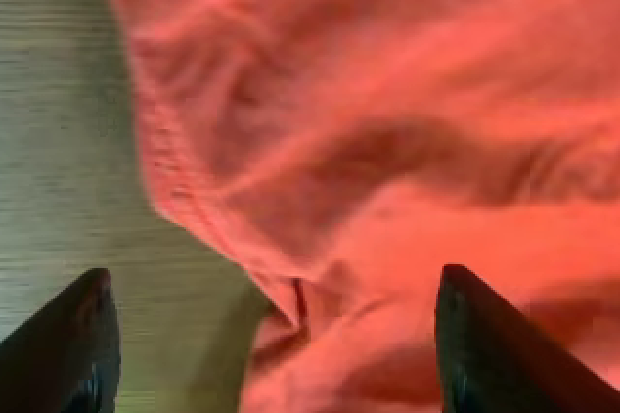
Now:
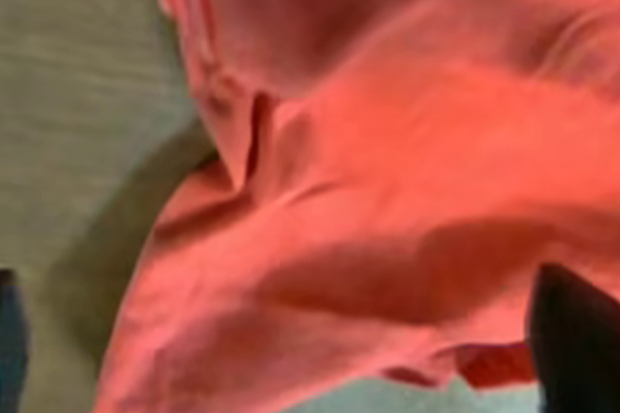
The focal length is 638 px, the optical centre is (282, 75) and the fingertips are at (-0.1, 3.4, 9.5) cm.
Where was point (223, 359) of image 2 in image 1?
out of view
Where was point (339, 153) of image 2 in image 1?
[376, 281]
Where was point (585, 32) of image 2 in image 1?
[562, 154]
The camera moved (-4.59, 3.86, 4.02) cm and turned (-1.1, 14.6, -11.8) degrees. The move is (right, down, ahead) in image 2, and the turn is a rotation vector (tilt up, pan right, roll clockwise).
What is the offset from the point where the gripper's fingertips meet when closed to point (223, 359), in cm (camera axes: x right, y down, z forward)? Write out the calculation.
Match in image 1: out of view, so can't triangulate
Depth by eye ≈ 17.5 cm
Right of the camera = (x − centre x) × depth ÷ focal length = (223 − 282) × 17.5 ÷ 638 = -1.6 cm
Down from the camera = (y − centre y) × depth ÷ focal length = (359 − 75) × 17.5 ÷ 638 = 7.8 cm
From the fingertips = (right, down, depth) − fingertips = (-1.6, 7.8, 17.5) − (-0.1, 3.4, 9.5) = (-1.5, 4.4, 8.0) cm
Between the fingers? no
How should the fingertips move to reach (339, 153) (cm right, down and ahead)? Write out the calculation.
Match in image 1: (376, 281)
Lens distortion: small
Without the rotation = (376, 281) rotated by (1.1, -14.6, 11.8) degrees = (171, 266)
Shift in x = 171 − 339 = -168 px
Pixels from centre = 171 − 282 = -111 px
Depth = (focal length × move right − pixels from centre × move ahead) ÷ shift = (638 × (-4.59) − (-111) × 4.02) ÷ (-168) = (-2928.42 − (-446.22)) ÷ (-168) = -2482.2 ÷ (-168) = 14.8 cm
Right of the camera = (x − centre x) × depth ÷ focal length = (339 − 282) × 14.8 ÷ 638 = 1.3 cm
Down from the camera = (y − centre y) × depth ÷ focal length = (153 − 75) × 14.8 ÷ 638 = 1.8 cm
From the fingertips = (right, down, depth) − fingertips = (1.3, 1.8, 14.8) − (-0.1, 3.4, 9.5) = (1.4, -1.6, 5.3) cm
Between the fingers? no
